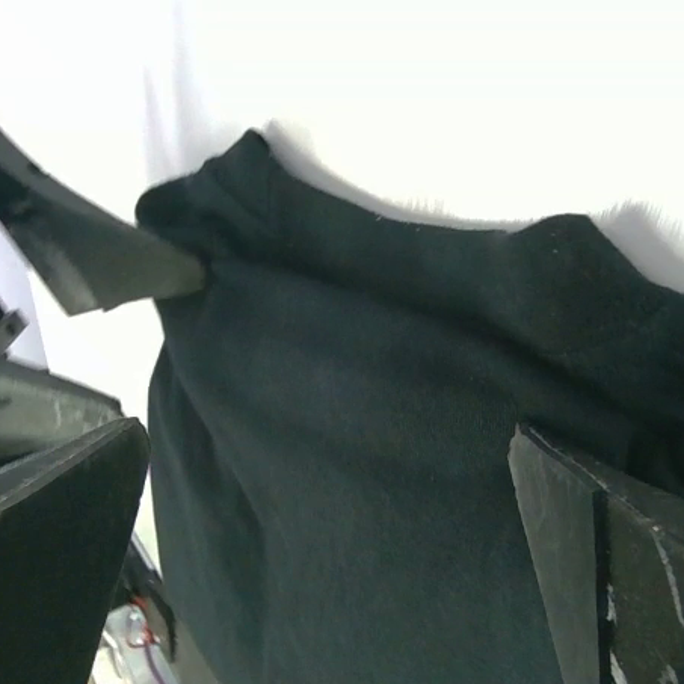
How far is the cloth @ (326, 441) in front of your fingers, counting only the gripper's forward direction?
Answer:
Around 1.4in forward.
